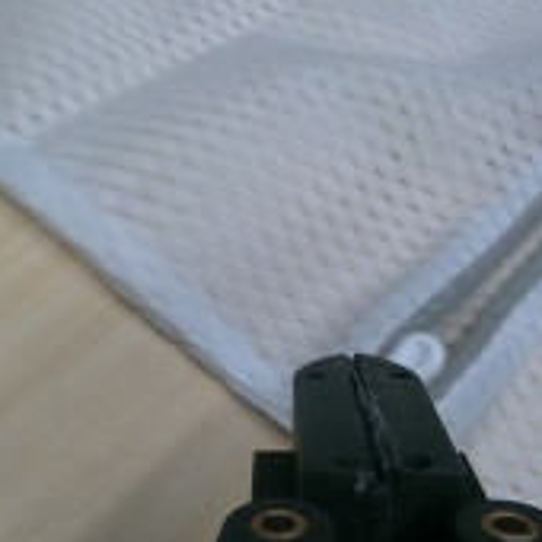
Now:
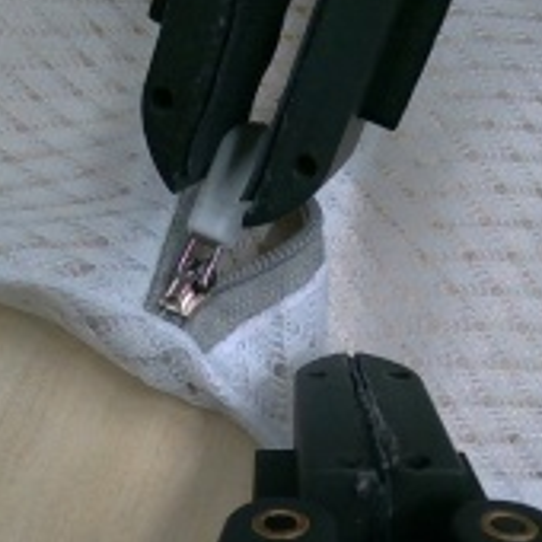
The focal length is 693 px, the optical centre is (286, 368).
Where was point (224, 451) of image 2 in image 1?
hidden
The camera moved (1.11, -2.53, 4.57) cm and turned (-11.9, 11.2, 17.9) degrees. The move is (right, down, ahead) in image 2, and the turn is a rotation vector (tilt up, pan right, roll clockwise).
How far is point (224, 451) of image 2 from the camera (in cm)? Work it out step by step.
In image 1: hidden, so can't triangulate
Estimated depth ≈ 11.2 cm
